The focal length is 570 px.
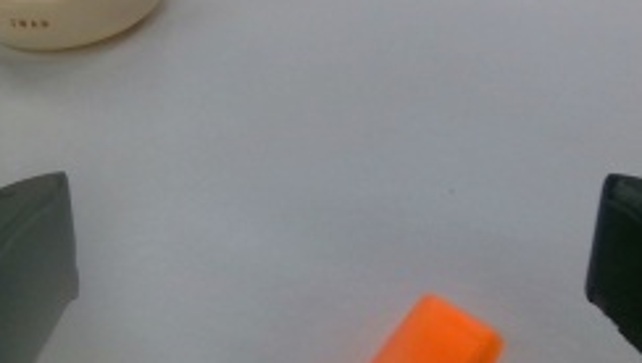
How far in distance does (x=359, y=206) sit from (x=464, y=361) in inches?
2.66

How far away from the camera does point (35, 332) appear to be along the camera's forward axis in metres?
0.076

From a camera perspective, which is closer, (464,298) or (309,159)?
(464,298)

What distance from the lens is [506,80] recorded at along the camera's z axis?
0.805ft

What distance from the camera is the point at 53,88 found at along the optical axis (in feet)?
0.802

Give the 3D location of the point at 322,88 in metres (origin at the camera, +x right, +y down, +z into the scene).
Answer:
(0.000, -0.040, 0.243)

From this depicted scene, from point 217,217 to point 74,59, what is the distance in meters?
0.127

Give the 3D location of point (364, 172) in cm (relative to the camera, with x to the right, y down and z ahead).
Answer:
(1.5, -0.3, 20.7)

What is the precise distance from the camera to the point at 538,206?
19.5cm

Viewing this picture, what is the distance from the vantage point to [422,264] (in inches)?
7.04

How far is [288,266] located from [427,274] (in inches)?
1.66

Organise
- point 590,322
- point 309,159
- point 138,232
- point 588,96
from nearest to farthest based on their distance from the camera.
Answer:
point 590,322 → point 138,232 → point 309,159 → point 588,96

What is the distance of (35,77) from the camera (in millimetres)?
250

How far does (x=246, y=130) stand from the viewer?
22.3 cm

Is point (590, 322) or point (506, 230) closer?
point (590, 322)

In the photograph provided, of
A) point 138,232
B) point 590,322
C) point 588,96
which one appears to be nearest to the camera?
point 590,322

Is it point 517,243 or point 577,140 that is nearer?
point 517,243

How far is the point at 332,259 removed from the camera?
18.0 centimetres

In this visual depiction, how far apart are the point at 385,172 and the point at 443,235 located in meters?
0.033

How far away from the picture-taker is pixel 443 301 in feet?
0.509

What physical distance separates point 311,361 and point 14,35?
203 millimetres

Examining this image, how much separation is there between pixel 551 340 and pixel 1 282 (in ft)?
0.463

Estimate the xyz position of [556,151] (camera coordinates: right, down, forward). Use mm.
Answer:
(85, -11, 214)
